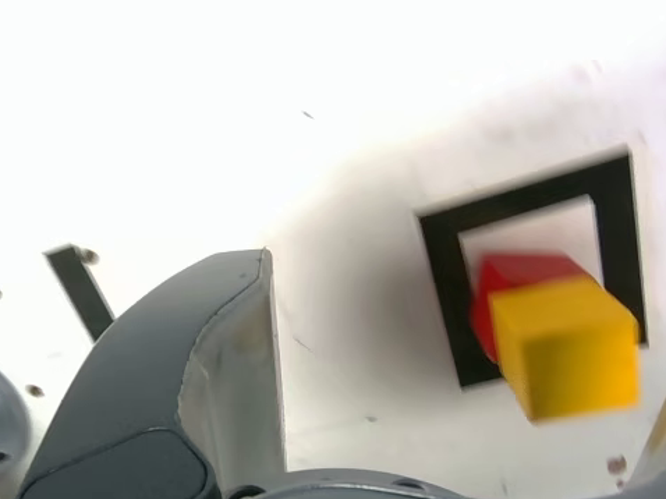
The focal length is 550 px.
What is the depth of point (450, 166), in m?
0.254
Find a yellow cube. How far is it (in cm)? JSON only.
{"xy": [566, 336], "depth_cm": 20.1}
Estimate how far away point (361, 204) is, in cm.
26.6
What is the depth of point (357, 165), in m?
0.258
